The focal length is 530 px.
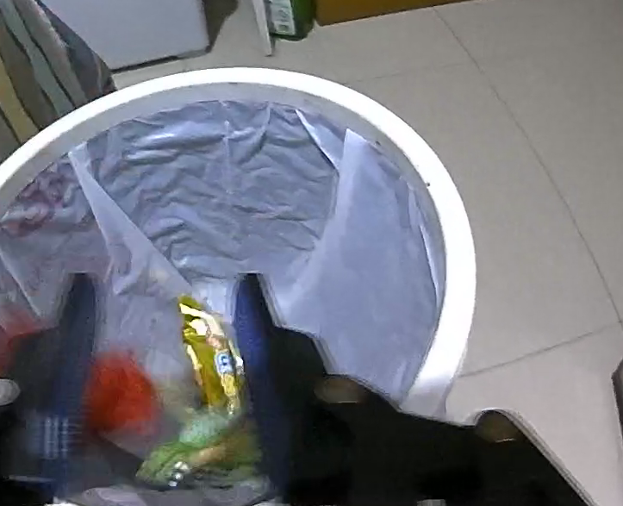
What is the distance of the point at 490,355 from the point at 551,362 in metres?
0.10

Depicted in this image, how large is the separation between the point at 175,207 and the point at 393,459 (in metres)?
0.30

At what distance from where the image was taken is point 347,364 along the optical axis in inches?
12.60

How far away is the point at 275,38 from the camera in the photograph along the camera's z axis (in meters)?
1.09

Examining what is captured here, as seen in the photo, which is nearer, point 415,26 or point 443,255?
point 443,255

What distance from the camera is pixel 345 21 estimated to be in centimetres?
111.0

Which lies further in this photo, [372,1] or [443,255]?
[372,1]

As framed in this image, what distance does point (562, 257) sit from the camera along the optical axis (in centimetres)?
77.5

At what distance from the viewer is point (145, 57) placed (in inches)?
40.98

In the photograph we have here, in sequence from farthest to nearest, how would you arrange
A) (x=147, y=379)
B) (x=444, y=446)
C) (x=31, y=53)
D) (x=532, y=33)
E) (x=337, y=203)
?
(x=532, y=33)
(x=31, y=53)
(x=337, y=203)
(x=147, y=379)
(x=444, y=446)

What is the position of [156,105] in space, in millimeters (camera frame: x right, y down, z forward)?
(-87, -84, 285)

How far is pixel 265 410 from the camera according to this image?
9.0 cm

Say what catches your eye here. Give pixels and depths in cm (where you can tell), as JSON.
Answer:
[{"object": "red scrap", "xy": [122, 386], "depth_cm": 25.3}, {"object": "yellow wrapper", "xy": [213, 356]}, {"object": "bin", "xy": [252, 84], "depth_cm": 27.9}]

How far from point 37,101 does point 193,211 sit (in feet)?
0.59

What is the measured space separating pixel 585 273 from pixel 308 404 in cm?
80.1

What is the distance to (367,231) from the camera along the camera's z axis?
0.927 feet

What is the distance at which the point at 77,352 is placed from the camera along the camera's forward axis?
0.295 ft

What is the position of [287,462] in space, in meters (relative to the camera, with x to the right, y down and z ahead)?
(-0.002, 0.032, 0.076)
